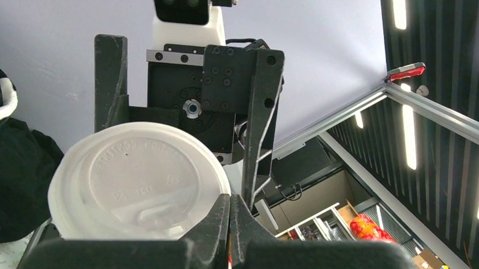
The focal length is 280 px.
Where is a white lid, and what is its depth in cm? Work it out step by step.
Position in the image: (140, 181)
Opposite edges: (52, 180), (227, 180)
Apparent span = 227 - 52 = 175 px
True span: about 9.0 cm
Distance = focal length * true span / apparent span = 280 * 9.0 / 175 = 14.4 cm
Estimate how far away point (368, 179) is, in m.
4.358
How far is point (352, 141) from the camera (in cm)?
458.3
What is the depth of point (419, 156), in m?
3.258
